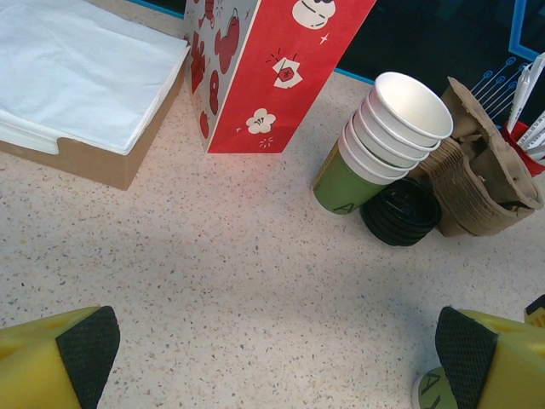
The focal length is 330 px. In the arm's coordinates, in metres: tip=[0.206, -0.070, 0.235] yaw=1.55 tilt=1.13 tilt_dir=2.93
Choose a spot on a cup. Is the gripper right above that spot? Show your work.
Cup: at (410, 108)
Spot straight below the gripper: (172, 398)
Gap right in the image ≈ 0.176 m
Gap up in the image ≈ 0.258 m
Image right, in the arm's axes = (cos(yaw), sin(yaw)) = (cos(1.55), sin(1.55)) = (0.021, 1.000)
Image up, in the arm's axes = (-sin(yaw), cos(yaw)) = (-1.000, 0.021)
Move = gap right * image right + gap up * image up = 0.176 * (0.021, 1.000) + 0.258 * (-1.000, 0.021) = (-0.254, 0.181) m
Target = tip + move = (0.206, -0.070) + (-0.254, 0.181) = (-0.048, 0.111) m
Length of the move = sqrt((-0.254)^2 + 0.181^2) = 0.312 m
Lined up (within 0.02 m)? 0.312 >= 0.02, so no
